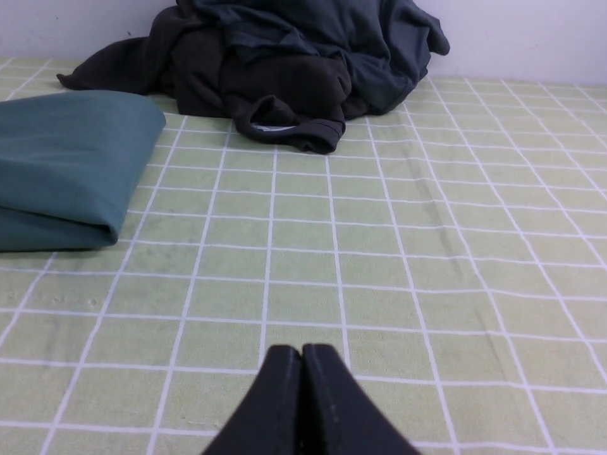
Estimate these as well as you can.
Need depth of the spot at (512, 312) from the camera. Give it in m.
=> 0.368 meters
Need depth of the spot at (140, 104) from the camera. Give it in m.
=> 0.511 meters
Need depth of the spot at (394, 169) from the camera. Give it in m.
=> 0.529 meters
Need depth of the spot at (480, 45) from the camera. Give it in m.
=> 0.753 meters
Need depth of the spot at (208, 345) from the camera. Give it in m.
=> 0.316 meters
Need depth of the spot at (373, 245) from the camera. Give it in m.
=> 0.414 meters
